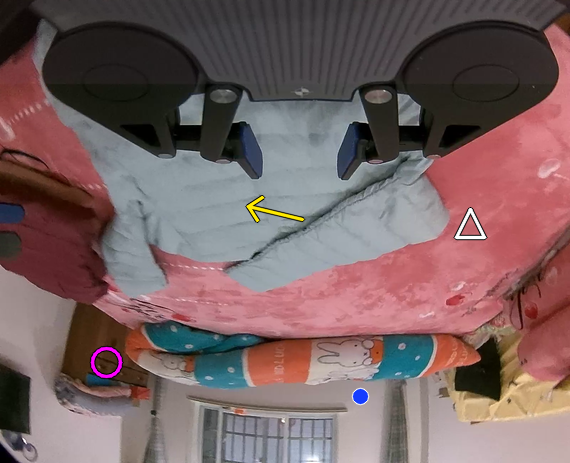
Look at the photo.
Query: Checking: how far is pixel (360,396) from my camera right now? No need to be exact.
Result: 2095mm
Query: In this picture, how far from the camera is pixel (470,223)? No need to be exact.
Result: 396mm
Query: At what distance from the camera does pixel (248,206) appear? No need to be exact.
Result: 313mm
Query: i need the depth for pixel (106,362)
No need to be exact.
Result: 1379mm
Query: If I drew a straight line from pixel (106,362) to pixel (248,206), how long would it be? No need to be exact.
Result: 1953mm
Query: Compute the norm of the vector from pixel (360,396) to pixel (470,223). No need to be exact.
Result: 2285mm
